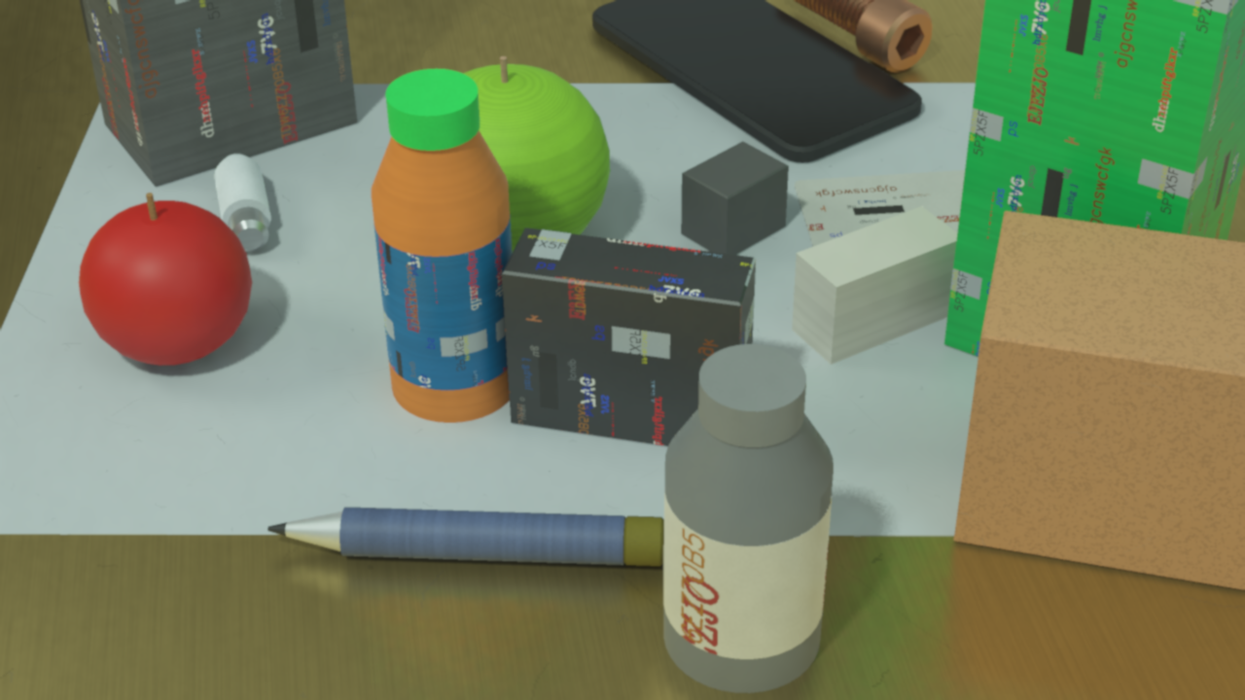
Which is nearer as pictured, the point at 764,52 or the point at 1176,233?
the point at 1176,233

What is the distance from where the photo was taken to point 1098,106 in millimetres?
625

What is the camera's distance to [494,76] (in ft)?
2.397

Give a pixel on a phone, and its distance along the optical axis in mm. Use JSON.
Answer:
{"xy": [762, 72], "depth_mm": 858}

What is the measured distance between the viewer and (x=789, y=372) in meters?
0.540

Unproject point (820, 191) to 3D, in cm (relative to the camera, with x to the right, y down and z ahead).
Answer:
(8.2, -6.6, 79.6)

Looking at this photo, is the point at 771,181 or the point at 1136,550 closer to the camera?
the point at 1136,550

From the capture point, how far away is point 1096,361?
57.5 cm

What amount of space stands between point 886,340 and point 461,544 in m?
0.191

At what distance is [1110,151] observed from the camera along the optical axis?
2.071 feet

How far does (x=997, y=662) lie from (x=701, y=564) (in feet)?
0.344

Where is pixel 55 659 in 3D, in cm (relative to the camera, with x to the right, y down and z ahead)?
(-17.5, 9.6, 59.6)

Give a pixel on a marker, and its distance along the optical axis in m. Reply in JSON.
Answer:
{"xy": [484, 535], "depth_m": 0.618}

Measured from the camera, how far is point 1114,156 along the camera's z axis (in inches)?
24.86

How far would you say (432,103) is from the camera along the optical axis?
2.035 feet

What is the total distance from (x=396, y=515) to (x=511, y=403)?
72mm

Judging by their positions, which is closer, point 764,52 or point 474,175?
point 474,175

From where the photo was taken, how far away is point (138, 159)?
0.812 m

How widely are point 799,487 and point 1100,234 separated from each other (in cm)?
15.2
